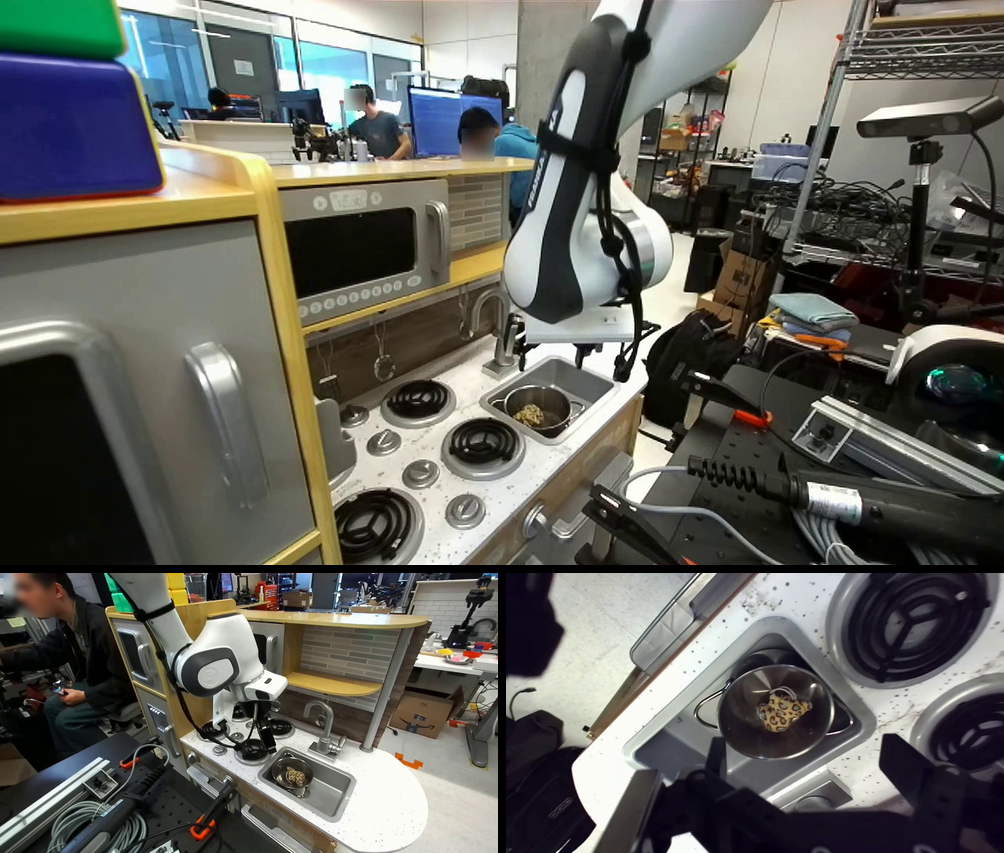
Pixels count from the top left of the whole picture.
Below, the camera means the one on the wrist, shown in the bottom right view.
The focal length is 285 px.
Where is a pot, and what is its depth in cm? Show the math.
Location: (774, 744)
Endpoints: (718, 712), (833, 712)
Size in the image = 833 − 718 = 115 px
Actual size ≈ 12.4 cm
Distance = focal length × actual size ÷ size in the image = 285 × 12.4 ÷ 115 = 30.7 cm
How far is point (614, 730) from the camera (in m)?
0.317
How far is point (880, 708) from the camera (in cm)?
29.9
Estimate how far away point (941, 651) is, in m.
0.245
